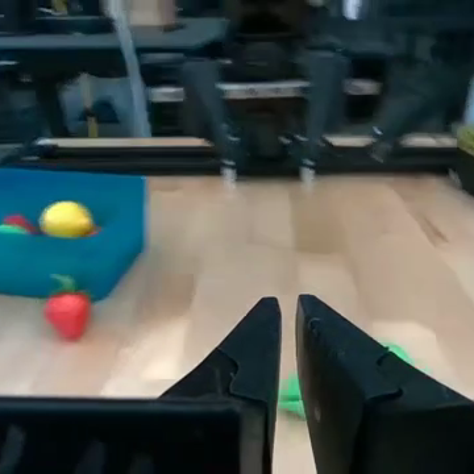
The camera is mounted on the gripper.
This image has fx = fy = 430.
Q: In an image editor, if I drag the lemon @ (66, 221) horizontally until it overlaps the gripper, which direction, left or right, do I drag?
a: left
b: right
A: b: right
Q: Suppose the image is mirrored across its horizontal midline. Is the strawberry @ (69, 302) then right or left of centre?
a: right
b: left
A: b: left
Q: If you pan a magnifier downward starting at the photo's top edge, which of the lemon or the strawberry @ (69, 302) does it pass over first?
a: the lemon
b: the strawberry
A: a: the lemon
